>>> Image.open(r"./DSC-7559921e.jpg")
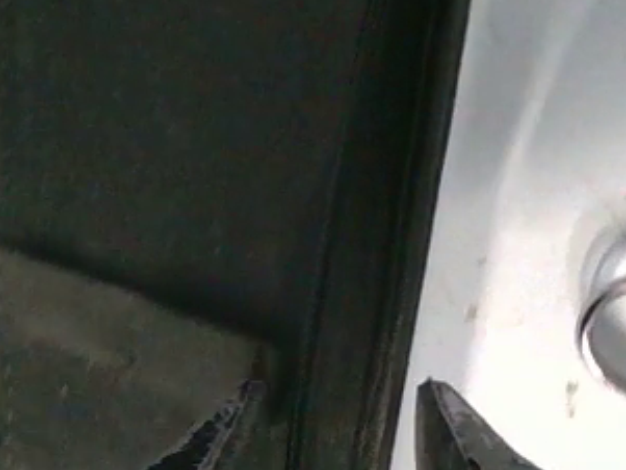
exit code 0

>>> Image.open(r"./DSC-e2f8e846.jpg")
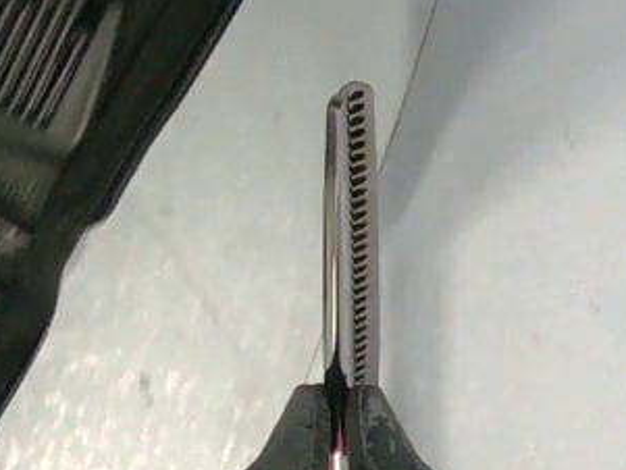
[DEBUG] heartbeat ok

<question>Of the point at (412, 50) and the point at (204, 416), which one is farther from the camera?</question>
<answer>The point at (204, 416)</answer>
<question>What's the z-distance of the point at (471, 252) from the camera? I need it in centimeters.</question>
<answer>16.1 centimeters</answer>
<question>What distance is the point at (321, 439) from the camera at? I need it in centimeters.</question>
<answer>11.4 centimeters</answer>
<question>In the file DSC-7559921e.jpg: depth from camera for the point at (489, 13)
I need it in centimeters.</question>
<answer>16.0 centimeters</answer>
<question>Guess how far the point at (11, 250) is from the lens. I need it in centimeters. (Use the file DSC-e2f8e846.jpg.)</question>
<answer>15.8 centimeters</answer>
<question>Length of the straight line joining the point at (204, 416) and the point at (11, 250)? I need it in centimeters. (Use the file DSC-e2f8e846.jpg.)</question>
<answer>5.2 centimeters</answer>
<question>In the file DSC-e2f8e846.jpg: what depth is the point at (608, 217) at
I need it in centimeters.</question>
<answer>15.5 centimeters</answer>
